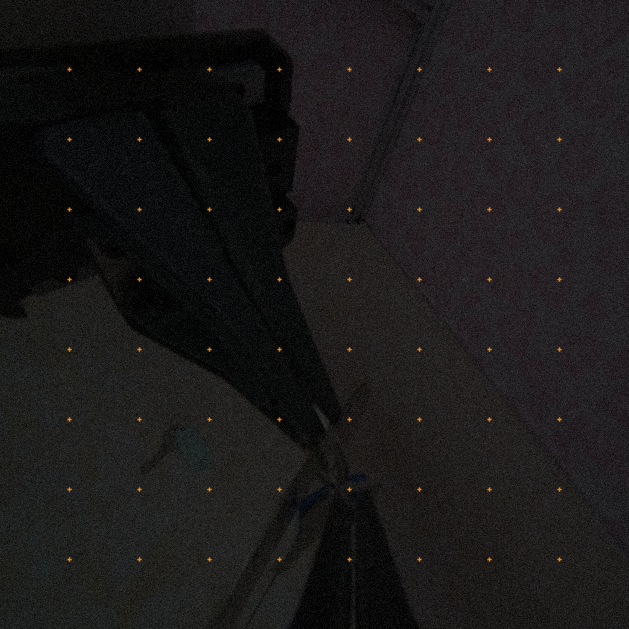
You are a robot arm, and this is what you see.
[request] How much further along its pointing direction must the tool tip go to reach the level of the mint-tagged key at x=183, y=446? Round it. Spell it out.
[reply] Twenty centimetres.
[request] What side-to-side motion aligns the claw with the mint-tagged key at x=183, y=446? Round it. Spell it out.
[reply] Left: seventeen centimetres.
